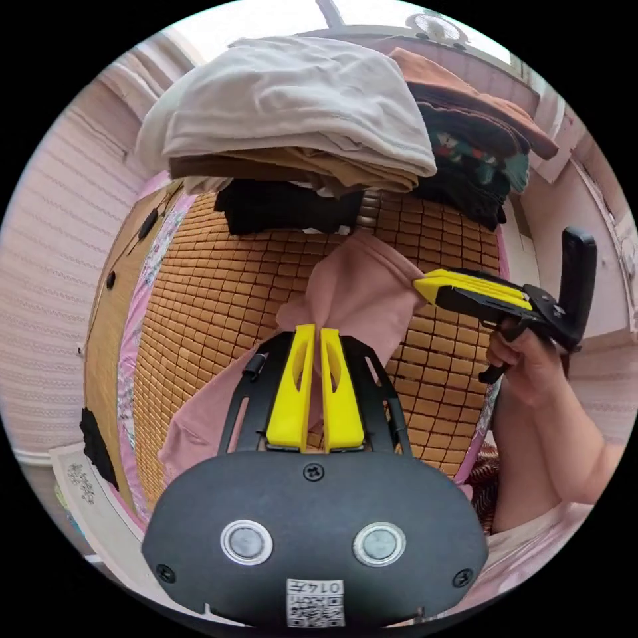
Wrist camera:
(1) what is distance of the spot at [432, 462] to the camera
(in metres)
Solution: 0.243 m
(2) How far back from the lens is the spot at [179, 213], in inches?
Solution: 22.4 in
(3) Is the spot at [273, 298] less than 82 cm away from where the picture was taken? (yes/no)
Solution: Yes
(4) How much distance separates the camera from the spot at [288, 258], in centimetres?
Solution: 37.3 cm
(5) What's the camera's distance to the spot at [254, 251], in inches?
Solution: 15.9 in
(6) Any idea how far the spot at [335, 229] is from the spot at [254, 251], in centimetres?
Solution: 19.4 cm
